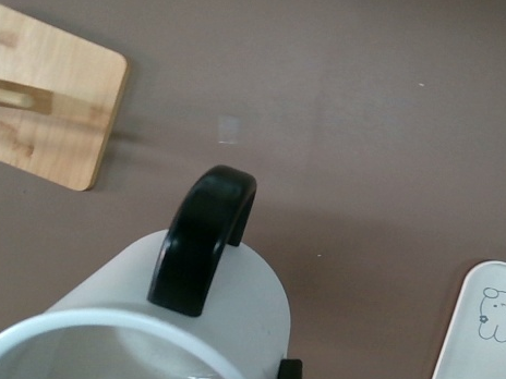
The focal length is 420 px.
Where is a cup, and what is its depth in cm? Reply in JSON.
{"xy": [109, 361], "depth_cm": 18.3}
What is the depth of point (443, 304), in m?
0.50
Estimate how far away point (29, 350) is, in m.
0.14
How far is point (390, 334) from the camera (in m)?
0.51
